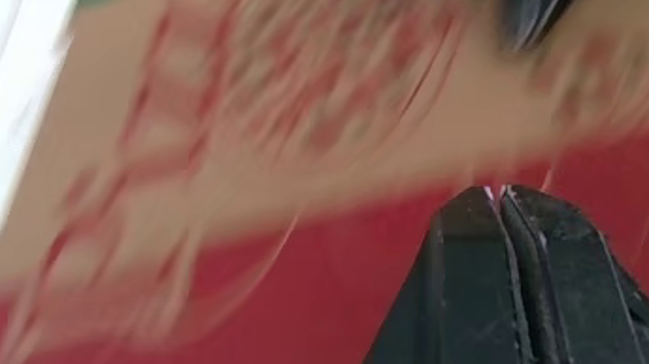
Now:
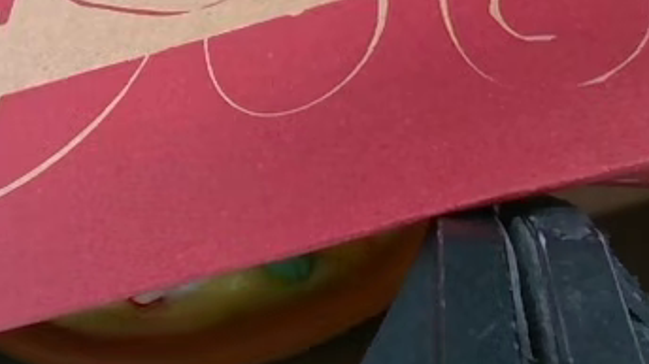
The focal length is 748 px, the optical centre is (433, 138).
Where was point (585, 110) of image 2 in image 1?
hidden
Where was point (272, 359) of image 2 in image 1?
out of view
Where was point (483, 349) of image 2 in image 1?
on the gripper
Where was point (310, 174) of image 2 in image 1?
hidden
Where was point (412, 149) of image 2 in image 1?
hidden
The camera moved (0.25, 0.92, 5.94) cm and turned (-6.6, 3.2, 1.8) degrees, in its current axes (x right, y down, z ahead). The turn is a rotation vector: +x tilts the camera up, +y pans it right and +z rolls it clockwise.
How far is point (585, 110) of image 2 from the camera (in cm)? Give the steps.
Match in image 1: hidden, so can't triangulate
Estimated depth ~ 9.4 cm
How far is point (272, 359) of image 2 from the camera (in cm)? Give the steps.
Match in image 1: out of view, so can't triangulate
Estimated depth ~ 13.5 cm
